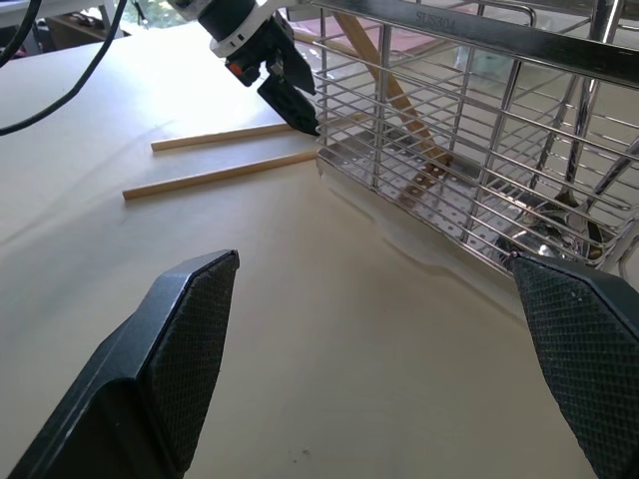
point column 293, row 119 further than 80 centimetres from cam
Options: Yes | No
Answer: No
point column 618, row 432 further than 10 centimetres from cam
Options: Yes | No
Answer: No
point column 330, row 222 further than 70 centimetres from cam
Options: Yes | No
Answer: No
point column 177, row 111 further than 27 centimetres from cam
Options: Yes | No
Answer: Yes
